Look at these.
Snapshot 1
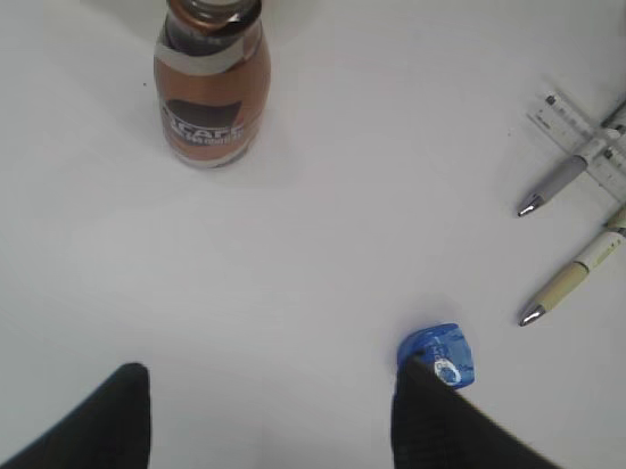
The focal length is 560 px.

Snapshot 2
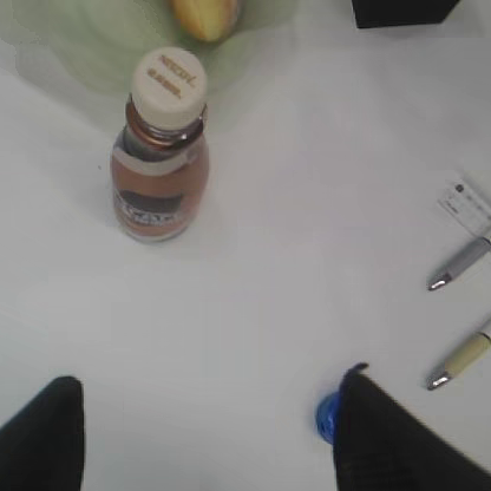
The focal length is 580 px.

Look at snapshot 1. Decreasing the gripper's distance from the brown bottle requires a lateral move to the left.
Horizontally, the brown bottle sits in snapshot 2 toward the left.
